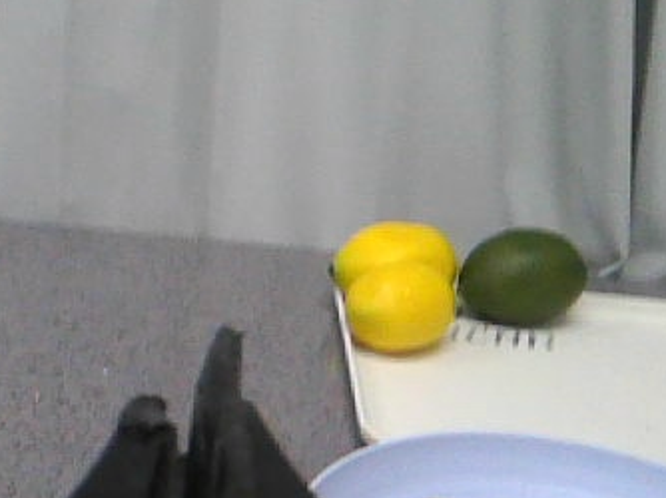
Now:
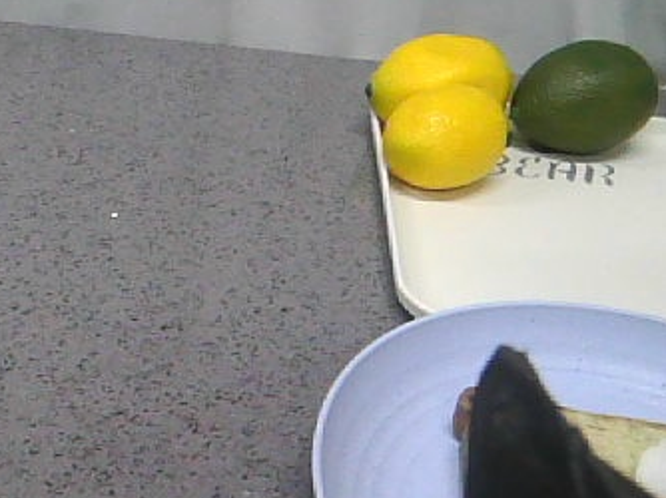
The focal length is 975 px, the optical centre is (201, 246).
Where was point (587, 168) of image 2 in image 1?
[529, 335]
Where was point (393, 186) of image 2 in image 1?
[356, 348]
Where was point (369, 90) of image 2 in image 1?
[332, 268]
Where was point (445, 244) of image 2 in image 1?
[404, 395]
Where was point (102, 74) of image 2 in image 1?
[94, 261]
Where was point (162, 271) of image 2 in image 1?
hidden
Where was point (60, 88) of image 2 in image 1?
[56, 272]
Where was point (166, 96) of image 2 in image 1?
[151, 278]
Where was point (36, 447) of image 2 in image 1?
out of view
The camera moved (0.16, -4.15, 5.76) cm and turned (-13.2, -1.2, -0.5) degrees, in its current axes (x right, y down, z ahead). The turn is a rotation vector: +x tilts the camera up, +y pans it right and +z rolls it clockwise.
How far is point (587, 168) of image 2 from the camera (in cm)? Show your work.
In image 1: (529, 335)
Lens distortion: small
Without the rotation = (529, 335) rotated by (13.2, 1.2, 0.5) degrees = (554, 112)
Parallax in y = 112 - 168 = -56 px
Pixels from centre = 112 - 246 = -134 px
Depth = (focal length * move down - pixels from centre * move ahead) / parallax = (975 * (-4.15) - (-134) * 5.76) / (-56) = (-4046.25 - (-771.84)) / (-56) = -3274.41 / (-56) = 58.5 cm
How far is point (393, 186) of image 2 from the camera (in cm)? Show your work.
In image 1: (356, 348)
Lens distortion: small
Without the rotation = (356, 348) rotated by (13.2, 1.2, 0.5) degrees = (378, 124)
Parallax in y = 124 - 186 = -62 px
Pixels from centre = 124 - 246 = -122 px
Depth = (focal length * move down - pixels from centre * move ahead) / parallax = (975 * (-4.15) - (-122) * 5.76) / (-62) = (-4046.25 - (-702.72)) / (-62) = -3343.53 / (-62) = 53.9 cm
